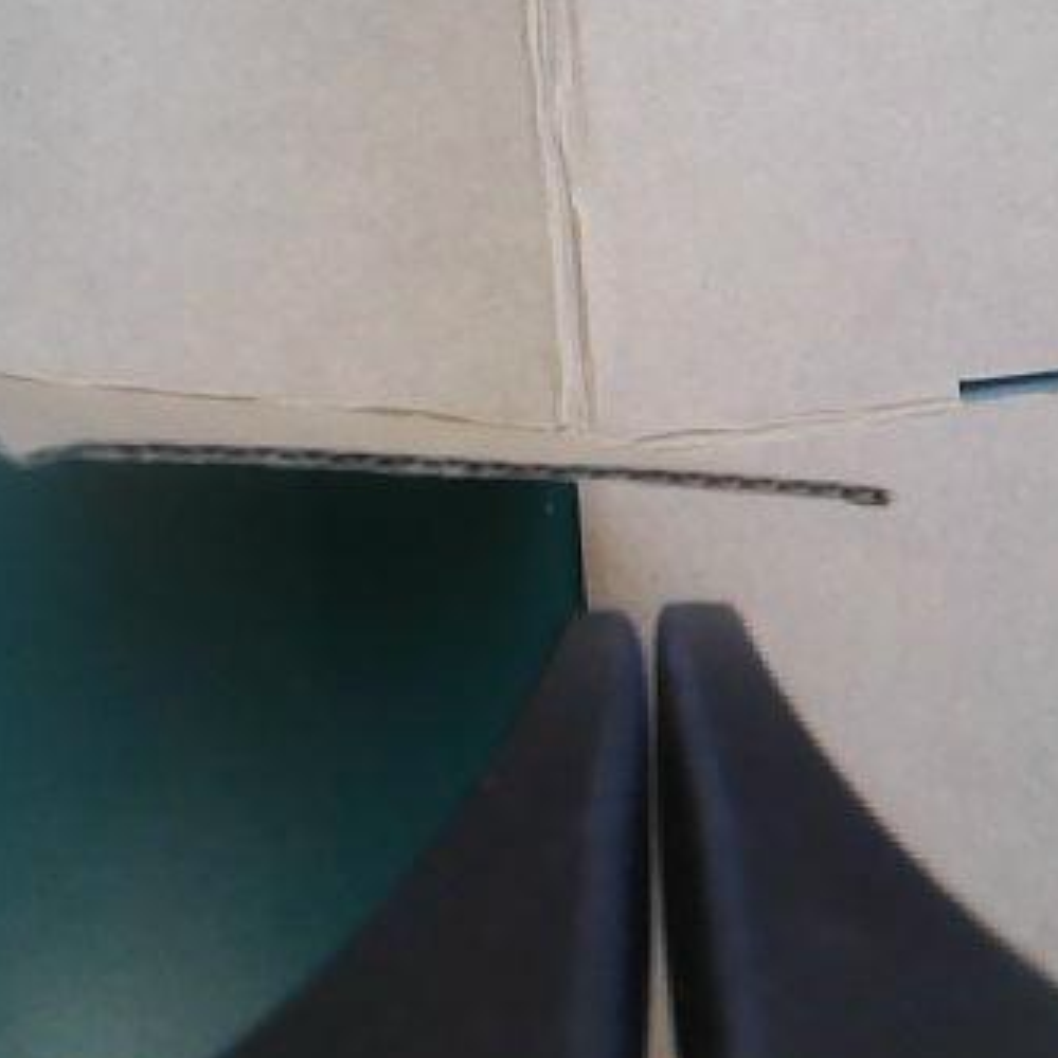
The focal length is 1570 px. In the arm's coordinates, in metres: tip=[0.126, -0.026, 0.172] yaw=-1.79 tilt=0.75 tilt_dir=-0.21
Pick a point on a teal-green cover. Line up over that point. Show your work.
Teal-green cover: pixel (7, 837)
Going straight down, the gripper lands at: (656, 830)
Offset right in the picture ≈ -0.096 m
Offset up in the picture ≈ 0.003 m
Picture right, in the arm's axes = (cos(yaw), sin(yaw)) = (cos(-1.79), sin(-1.79)) = (-0.217, -0.976)
Picture up, in the arm's axes = (-sin(yaw), cos(yaw)) = (0.976, -0.217)
Move = offset right × picture right + offset up × picture up = -0.096 × (-0.217, -0.976) + 0.003 × (0.976, -0.217) = (0.024, 0.093) m
New position = tip + move = (0.126, -0.026) + (0.024, 0.093) = (0.150, 0.067) m
Length of the move = √(0.024² + 0.093²) = 0.096 m
Already lined up (within 0.02 m)? 0.096 ≥ 0.02, so no
